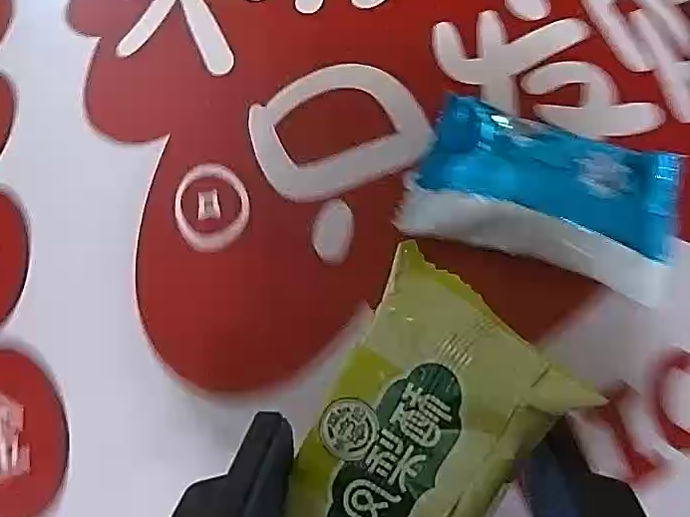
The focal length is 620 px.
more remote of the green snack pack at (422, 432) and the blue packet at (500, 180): blue packet
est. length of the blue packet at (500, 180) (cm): 8.0
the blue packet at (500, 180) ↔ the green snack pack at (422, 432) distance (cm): 9.3
